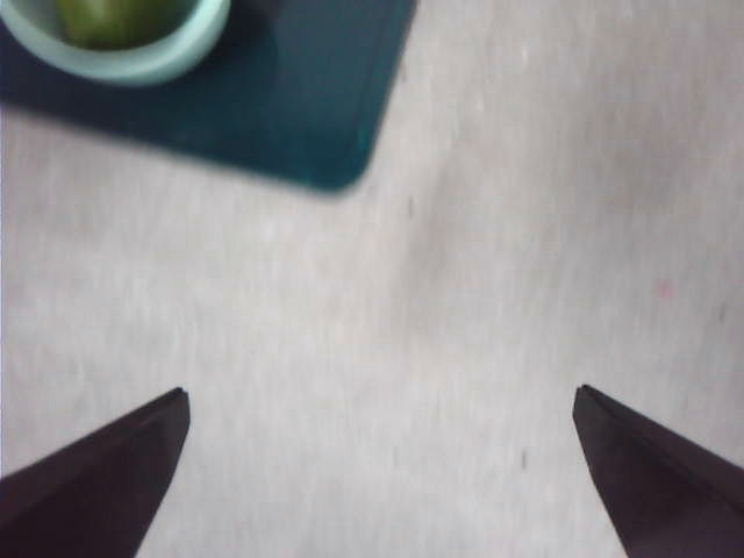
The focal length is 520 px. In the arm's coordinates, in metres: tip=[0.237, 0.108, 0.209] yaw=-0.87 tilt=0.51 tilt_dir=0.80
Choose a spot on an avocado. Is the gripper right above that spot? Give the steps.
Avocado: pixel (111, 18)
Going straight down, the gripper lands at: (396, 371)
Gap right in the image ≈ -0.149 m
Gap up in the image ≈ 0.181 m
Image right, in the arm's axes = (cos(yaw), sin(yaw)) = (cos(-0.87), sin(-0.87)) = (0.645, -0.764)
Image up, in the arm's axes = (-sin(yaw), cos(yaw)) = (0.764, 0.645)
Move = gap right * image right + gap up * image up = -0.149 * (0.645, -0.764) + 0.181 * (0.764, 0.645) = (0.042, 0.231) m
Goal = tip + move = (0.237, 0.108) + (0.042, 0.231) = (0.279, 0.339) m
Distance to move = sqrt(0.042^2 + 0.231^2) = 0.235 m
Lined up (within 0.02 m)? 0.235 >= 0.02, so no
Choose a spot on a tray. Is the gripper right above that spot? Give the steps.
Tray: pixel (292, 106)
Going straight down, the gripper lands at: (396, 371)
Gap right in the image ≈ -0.064 m
Gap up in the image ≈ 0.158 m
Image right, in the arm's axes = (cos(yaw), sin(yaw)) = (cos(-0.87), sin(-0.87)) = (0.645, -0.764)
Image up, in the arm's axes = (-sin(yaw), cos(yaw)) = (0.764, 0.645)
Move = gap right * image right + gap up * image up = -0.064 * (0.645, -0.764) + 0.158 * (0.764, 0.645) = (0.079, 0.151) m
Goal = tip + move = (0.237, 0.108) + (0.079, 0.151) = (0.316, 0.259) m
Distance to move = sqrt(0.079^2 + 0.151^2) = 0.170 m
Lined up (within 0.02 m)? 0.170 >= 0.02, so no
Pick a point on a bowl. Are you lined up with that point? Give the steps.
Bowl: pixel (127, 61)
Going straight down, the gripper lands at: (396, 371)
Gap right in the image ≈ -0.137 m
Gap up in the image ≈ 0.156 m
Image right, in the arm's axes = (cos(yaw), sin(yaw)) = (cos(-0.87), sin(-0.87)) = (0.645, -0.764)
Image up, in the arm's axes = (-sin(yaw), cos(yaw)) = (0.764, 0.645)
Move = gap right * image right + gap up * image up = -0.137 * (0.645, -0.764) + 0.156 * (0.764, 0.645) = (0.031, 0.205) m
Goal = tip + move = (0.237, 0.108) + (0.031, 0.205) = (0.268, 0.313) m
Distance to move = sqrt(0.031^2 + 0.205^2) = 0.207 m
Lined up (within 0.02 m)? 0.207 >= 0.02, so no
